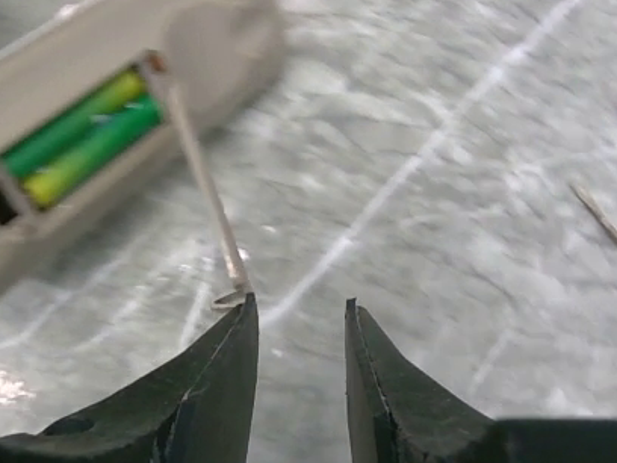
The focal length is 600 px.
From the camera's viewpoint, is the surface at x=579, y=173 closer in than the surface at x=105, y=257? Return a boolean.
false
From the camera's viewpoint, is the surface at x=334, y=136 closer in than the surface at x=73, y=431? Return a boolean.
false
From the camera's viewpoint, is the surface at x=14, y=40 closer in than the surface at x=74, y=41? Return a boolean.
false
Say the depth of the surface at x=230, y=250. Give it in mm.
210 millimeters
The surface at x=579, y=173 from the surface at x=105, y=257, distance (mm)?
193 millimeters
